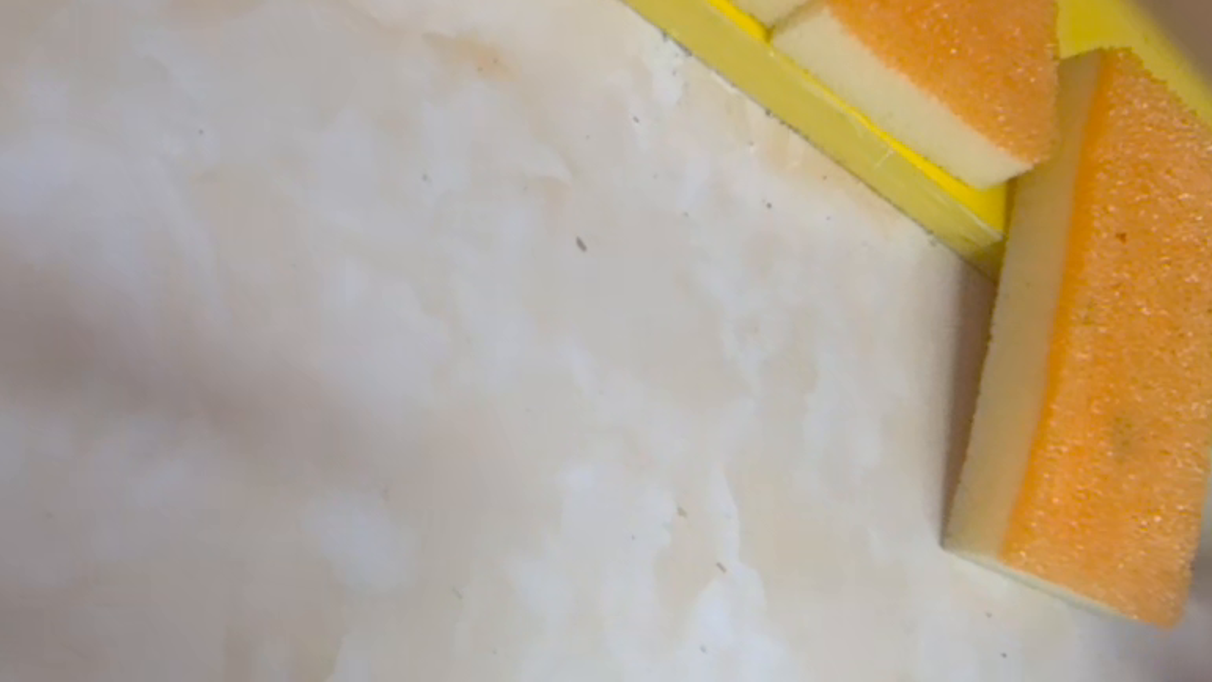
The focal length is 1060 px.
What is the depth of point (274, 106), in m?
0.167
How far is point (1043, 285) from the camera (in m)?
0.245
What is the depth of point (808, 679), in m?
0.217
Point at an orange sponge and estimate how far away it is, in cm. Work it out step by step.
Location: (1124, 239)
Endpoints: (1060, 592), (1161, 85)
Size in pixels = sqrt((1161 - 1060)**2 + (592 - 85)**2) = 517 px
Physical size ~ 12.1 cm
Depth = focal length * physical size / size in pixels = 1060 * 12.1 / 517 = 24.8 cm
